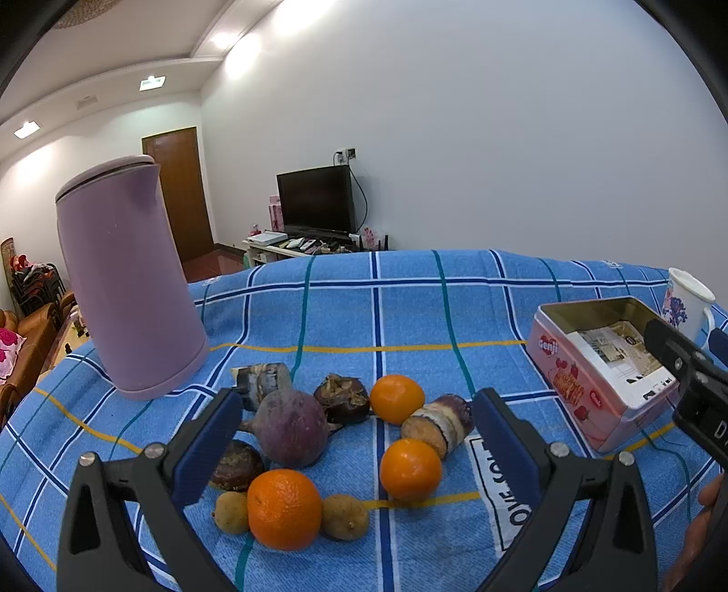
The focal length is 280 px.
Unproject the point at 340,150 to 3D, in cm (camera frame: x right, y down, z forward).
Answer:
(-10.8, -105.2, 160.8)

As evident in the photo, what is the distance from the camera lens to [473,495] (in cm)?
13.1

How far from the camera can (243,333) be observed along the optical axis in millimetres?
310

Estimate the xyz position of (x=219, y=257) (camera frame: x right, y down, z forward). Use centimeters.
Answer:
(-198.4, -79.5, 365.5)

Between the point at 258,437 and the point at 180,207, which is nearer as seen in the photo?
the point at 258,437

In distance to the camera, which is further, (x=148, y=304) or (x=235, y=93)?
(x=235, y=93)

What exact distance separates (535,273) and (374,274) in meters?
0.20

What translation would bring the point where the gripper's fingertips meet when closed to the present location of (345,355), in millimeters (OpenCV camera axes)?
(-10, 8, 139)

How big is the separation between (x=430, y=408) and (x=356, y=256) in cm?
22.6

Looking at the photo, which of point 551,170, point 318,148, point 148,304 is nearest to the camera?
point 148,304

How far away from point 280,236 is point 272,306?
1.96 metres

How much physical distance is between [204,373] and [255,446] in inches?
4.23

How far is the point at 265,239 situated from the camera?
207.1 cm

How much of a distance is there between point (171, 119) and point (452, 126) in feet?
13.29

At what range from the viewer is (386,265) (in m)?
0.32

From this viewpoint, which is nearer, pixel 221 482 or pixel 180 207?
pixel 221 482

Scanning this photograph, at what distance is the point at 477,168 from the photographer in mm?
1118

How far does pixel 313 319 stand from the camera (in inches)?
11.63

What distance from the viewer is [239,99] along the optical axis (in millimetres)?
2167

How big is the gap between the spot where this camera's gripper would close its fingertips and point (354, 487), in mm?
76

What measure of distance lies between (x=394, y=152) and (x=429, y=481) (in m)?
1.61

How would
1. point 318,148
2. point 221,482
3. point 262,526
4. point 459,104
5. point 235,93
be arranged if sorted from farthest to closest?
point 235,93 → point 318,148 → point 459,104 → point 221,482 → point 262,526

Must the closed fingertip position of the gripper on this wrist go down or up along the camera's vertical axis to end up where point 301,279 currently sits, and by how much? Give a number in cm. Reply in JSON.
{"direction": "up", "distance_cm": 7.3}

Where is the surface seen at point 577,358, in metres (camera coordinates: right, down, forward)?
(0.176, 0.037, 0.168)

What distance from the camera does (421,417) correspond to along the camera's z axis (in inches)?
6.22

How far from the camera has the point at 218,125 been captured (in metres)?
2.67

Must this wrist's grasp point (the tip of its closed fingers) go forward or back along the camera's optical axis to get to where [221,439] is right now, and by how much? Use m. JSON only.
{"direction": "back", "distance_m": 0.045}
